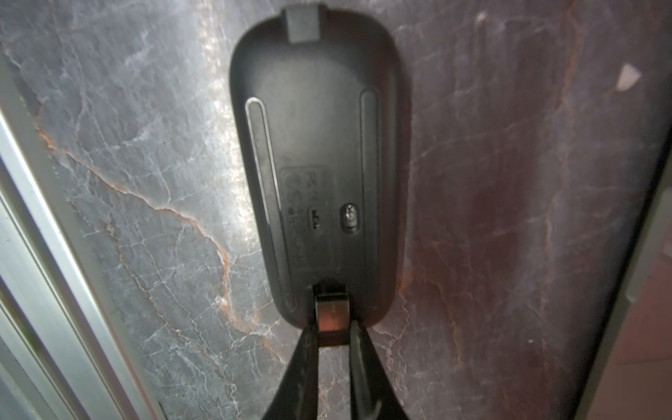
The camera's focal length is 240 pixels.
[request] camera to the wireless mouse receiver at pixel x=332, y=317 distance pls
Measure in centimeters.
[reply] The depth is 8.8 cm.
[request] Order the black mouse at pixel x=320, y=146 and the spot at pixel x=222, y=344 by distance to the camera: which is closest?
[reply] The black mouse at pixel x=320, y=146 is nearer.
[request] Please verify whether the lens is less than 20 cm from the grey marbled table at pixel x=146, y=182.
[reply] Yes
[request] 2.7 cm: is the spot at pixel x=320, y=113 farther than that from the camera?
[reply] Yes
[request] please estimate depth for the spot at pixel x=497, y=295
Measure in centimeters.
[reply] It's roughly 12.3 cm from the lens.
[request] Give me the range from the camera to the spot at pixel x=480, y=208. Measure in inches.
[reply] Somewhere near 4.2 in.
